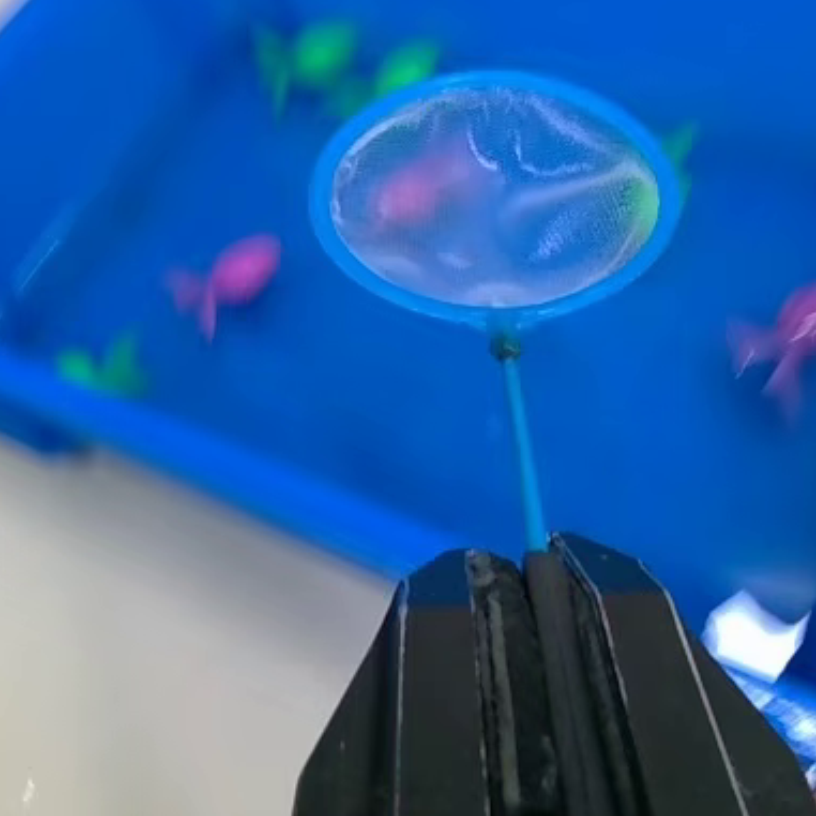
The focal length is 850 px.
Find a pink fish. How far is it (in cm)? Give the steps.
Position in the image: (245, 266)
Endpoints: (184, 312), (266, 234)
Size in pixels = √((266 - 184)² + (312 - 234)²) = 113 px
True size ≈ 3.8 cm
Depth = focal length × true size / size in pixels = 850 × 3.8 / 113 = 28.6 cm
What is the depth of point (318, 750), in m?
0.06
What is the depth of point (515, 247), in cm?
18.5
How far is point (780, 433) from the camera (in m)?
0.22
